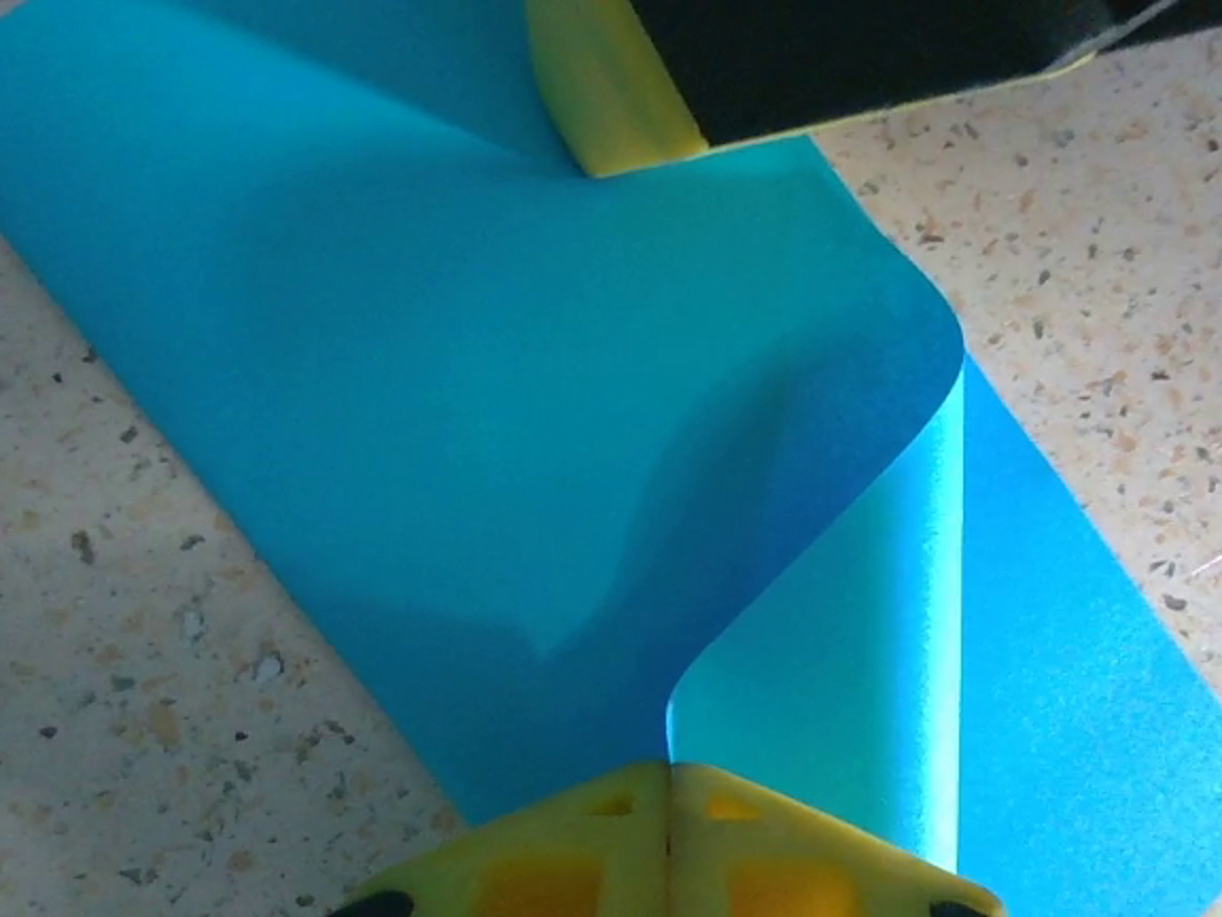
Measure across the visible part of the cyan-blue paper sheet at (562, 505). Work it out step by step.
Real size ≈ 9.6 cm
Edges: (354, 672), (889, 246)
Size in pixels = √((889 − 354)² + (672 − 246)²) = 684 px
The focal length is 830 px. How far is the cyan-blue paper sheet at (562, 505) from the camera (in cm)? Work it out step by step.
Depth = focal length × real size / size in pixels = 830 × 9.6 / 684 = 11.6 cm
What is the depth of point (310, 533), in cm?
10.7
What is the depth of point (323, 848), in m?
0.106
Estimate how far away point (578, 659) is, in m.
0.111
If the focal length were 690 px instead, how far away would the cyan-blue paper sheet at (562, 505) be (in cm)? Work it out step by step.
Depth = focal length × real size / size in pixels = 690 × 9.6 / 684 = 9.7 cm
